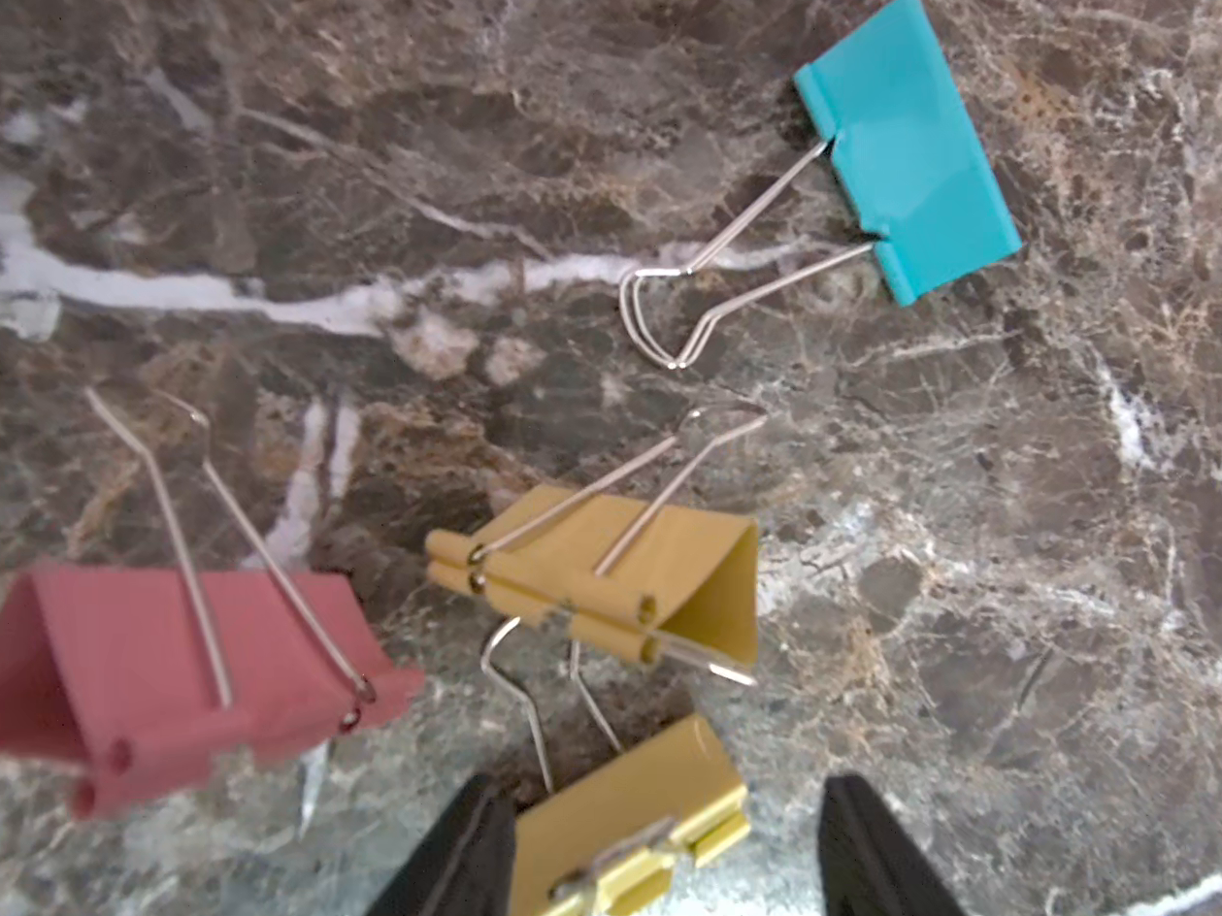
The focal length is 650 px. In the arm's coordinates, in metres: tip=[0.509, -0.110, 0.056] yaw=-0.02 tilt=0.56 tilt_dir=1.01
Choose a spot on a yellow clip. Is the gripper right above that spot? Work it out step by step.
Yellow clip: at (601, 843)
Going straight down, the gripper lands at: (608, 708)
Error right in the image: about -0.005 m
Error up in the image: about -0.015 m
Image right, in the arm's axes = (cos(yaw), sin(yaw)) = (cos(-0.02), sin(-0.02)) = (1.000, -0.020)
Image up, in the arm's axes = (-sin(yaw), cos(yaw)) = (0.020, 1.000)
Move = error right * image right + error up * image up = -0.005 * (1.000, -0.020) + (-0.015) * (0.020, 1.000) = (-0.005, -0.015) m
Goal = tip + move = (0.509, -0.110) + (-0.005, -0.015) = (0.504, -0.125) m
Distance to move = sqrt((-0.005)^2 + (-0.015)^2) = 0.016 m
Lined up (within 0.02 m)? 0.016 < 0.02, so yes
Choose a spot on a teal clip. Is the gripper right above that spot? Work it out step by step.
Teal clip: at (878, 91)
Going straight down, the gripper lands at: (608, 708)
Error right in the image: about 0.051 m
Error up in the image: about 0.115 m
Image right, in the arm's axes = (cos(yaw), sin(yaw)) = (cos(-0.02), sin(-0.02)) = (1.000, -0.020)
Image up, in the arm's axes = (-sin(yaw), cos(yaw)) = (0.020, 1.000)
Move = error right * image right + error up * image up = 0.051 * (1.000, -0.020) + 0.115 * (0.020, 1.000) = (0.053, 0.114) m
Goal = tip + move = (0.509, -0.110) + (0.053, 0.114) = (0.562, 0.004) m
Distance to move = sqrt(0.053^2 + 0.114^2) = 0.126 m
Lined up (within 0.02 m)? 0.126 >= 0.02, so no
